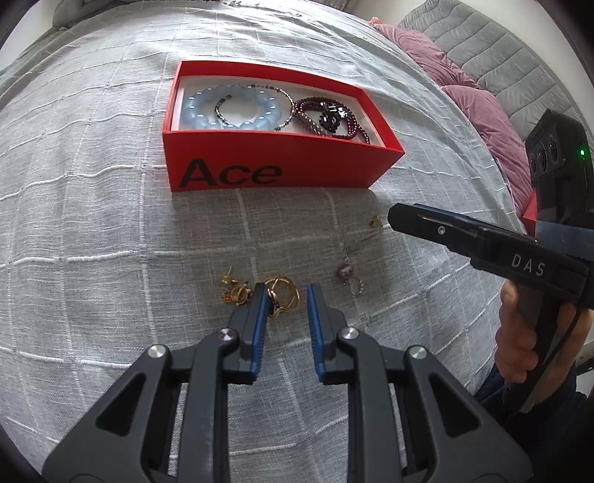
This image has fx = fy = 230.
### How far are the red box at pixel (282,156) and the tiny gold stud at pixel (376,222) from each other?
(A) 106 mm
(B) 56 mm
A

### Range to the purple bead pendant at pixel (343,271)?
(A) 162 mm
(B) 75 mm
A

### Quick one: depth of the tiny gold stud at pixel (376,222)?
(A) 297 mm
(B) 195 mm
B

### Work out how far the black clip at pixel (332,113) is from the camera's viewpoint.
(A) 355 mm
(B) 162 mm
B

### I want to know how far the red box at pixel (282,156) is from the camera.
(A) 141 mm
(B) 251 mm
A

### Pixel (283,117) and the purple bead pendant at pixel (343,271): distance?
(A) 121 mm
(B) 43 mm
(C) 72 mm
A

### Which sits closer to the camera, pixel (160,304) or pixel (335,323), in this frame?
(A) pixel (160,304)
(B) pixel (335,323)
B

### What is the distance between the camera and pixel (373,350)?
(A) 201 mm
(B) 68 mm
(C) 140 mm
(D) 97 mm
B

